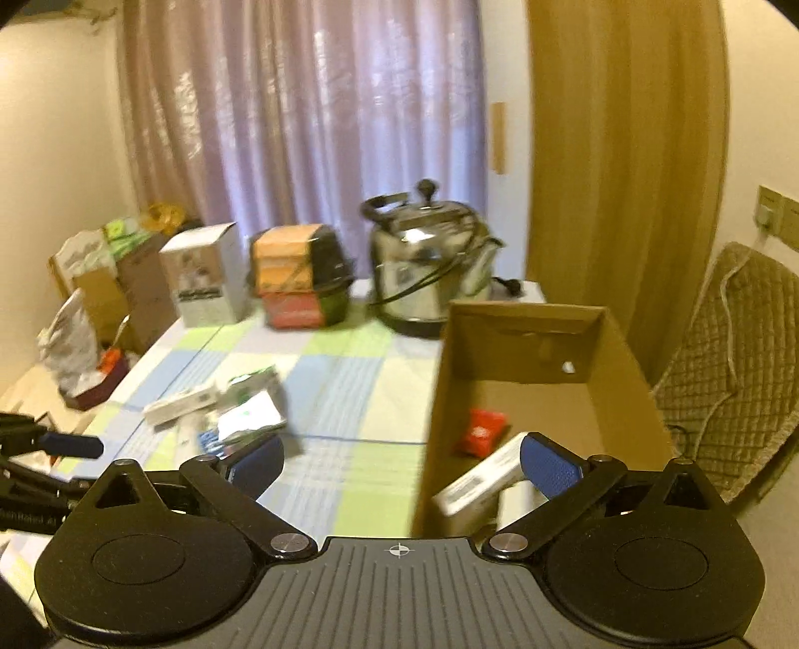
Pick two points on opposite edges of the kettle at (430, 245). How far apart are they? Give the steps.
True size ≈ 22.1 cm
Edges: (374, 290), (475, 211)
Apparent size = √((475 - 374)² + (290 - 211)²) = 128 px
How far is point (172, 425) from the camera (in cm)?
48.8
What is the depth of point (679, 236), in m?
0.67
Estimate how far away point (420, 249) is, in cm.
56.4
